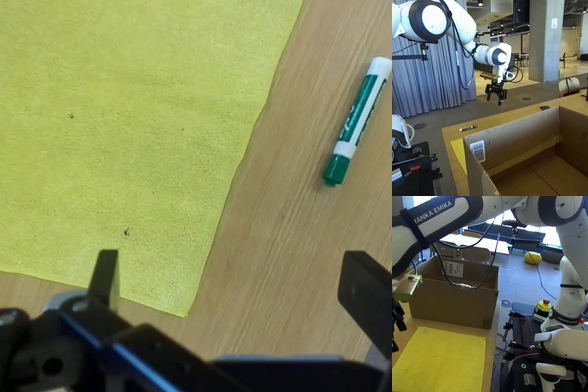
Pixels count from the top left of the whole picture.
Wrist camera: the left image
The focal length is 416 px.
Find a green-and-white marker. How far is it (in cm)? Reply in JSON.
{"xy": [358, 121], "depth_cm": 36.7}
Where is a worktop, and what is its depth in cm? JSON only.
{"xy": [287, 255], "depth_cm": 38.4}
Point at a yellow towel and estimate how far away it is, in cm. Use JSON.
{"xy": [43, 130], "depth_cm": 35.0}
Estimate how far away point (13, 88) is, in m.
0.34
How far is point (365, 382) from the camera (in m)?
0.09
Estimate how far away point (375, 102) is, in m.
0.37
